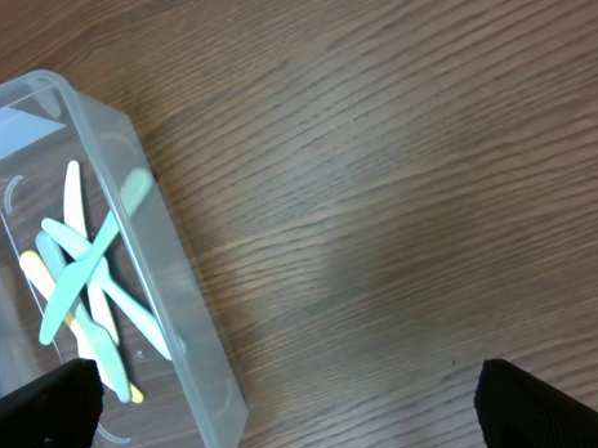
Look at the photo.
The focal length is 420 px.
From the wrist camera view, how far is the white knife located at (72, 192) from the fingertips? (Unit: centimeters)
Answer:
Looks like 34.2 cm.
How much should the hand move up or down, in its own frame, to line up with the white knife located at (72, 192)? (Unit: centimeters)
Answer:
It's 5.3 cm down in the gripper's frame.
